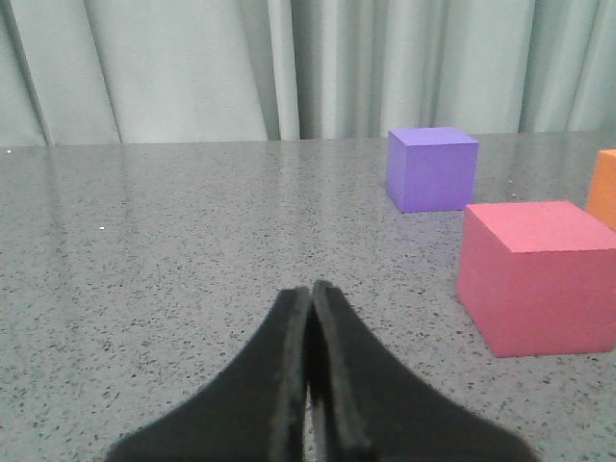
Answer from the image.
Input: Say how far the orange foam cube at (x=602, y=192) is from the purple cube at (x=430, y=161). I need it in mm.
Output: about 127 millimeters
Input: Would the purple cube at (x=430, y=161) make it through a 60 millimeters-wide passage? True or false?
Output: false
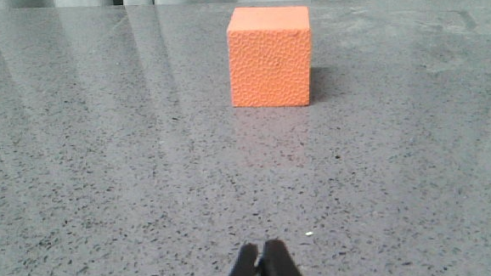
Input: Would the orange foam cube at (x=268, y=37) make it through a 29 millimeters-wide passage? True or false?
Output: false
